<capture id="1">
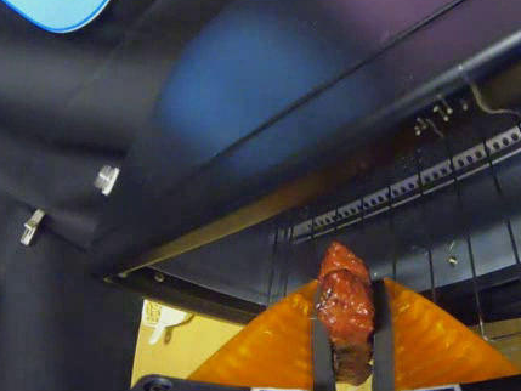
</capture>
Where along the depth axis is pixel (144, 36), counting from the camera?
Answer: 23.3 inches
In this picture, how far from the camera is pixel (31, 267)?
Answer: 33.8 inches
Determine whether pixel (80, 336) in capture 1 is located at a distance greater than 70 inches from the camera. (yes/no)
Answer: No
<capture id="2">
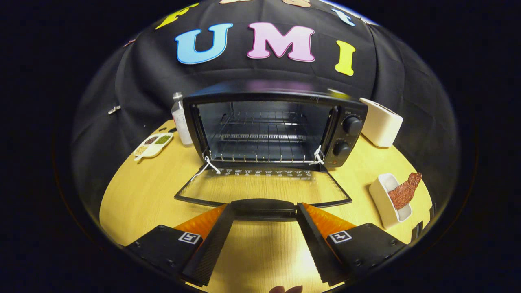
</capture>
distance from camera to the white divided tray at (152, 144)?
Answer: 14.9 inches
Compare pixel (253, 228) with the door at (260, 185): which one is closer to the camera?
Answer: Pixel (253, 228)
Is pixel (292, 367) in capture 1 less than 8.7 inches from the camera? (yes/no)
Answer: Yes
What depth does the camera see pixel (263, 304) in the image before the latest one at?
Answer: 10.2 inches
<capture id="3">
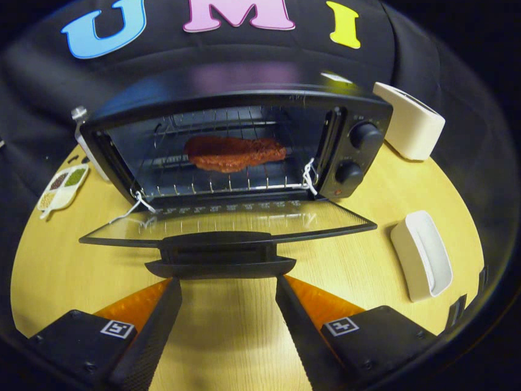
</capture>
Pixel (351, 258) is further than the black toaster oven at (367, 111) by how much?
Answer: 2.5 inches
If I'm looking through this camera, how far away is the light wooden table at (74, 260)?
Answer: 8.3 inches
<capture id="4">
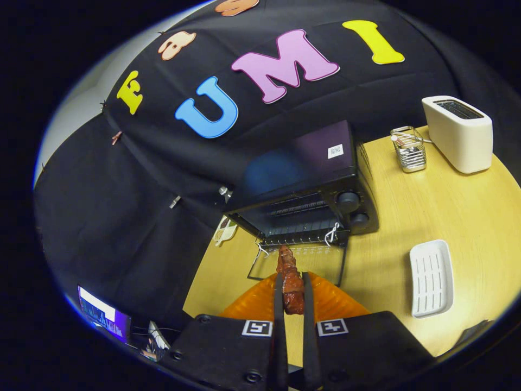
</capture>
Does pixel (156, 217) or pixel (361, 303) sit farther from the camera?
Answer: Pixel (156, 217)
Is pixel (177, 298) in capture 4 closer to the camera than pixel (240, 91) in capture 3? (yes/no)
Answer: No
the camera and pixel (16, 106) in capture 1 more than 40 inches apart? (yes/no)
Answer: No
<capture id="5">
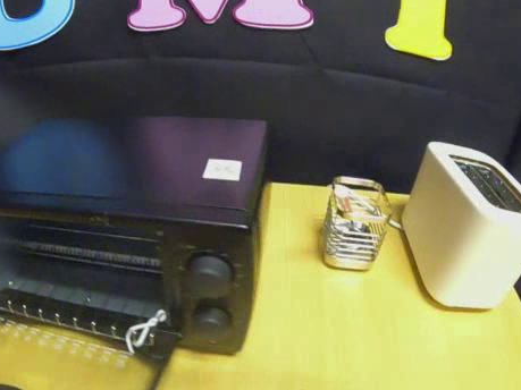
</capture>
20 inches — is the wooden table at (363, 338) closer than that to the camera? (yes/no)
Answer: Yes
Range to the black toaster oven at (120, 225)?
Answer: 10.5 inches
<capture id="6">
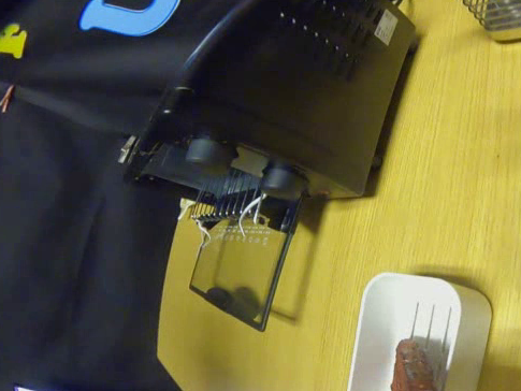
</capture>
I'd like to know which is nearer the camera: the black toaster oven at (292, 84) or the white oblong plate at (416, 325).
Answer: The white oblong plate
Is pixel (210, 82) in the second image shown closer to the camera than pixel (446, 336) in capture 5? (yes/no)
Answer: No
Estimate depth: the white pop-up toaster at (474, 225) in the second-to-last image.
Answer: 14.4 inches
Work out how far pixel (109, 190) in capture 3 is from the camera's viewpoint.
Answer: 12.6 inches
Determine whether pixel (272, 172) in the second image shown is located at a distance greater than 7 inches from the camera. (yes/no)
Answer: Yes
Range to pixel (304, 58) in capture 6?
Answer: 10.7 inches
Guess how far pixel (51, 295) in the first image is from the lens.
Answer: 33.7 inches
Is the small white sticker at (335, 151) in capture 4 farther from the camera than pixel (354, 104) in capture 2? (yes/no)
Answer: Yes
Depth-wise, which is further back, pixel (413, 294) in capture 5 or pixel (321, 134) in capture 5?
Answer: Pixel (321, 134) in capture 5
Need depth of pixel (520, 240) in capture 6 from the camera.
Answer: 7.0 inches
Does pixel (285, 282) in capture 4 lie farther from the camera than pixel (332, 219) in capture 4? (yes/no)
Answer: No
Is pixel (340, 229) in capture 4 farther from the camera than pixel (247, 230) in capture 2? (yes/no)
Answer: Yes
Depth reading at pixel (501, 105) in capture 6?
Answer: 9.1 inches
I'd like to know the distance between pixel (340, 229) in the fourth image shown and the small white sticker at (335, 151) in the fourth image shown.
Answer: 7.4 inches
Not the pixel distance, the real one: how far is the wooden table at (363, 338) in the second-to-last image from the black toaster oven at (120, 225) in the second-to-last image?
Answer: 11.9 inches
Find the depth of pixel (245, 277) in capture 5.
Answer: 11.3 inches
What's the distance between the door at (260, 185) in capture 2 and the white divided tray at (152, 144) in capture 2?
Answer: 17.7 inches
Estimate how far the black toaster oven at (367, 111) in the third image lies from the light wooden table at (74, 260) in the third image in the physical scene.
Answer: 19.6 inches
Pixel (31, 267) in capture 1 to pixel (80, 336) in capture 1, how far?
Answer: 8.6 inches
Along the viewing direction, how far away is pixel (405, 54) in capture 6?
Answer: 13.5 inches
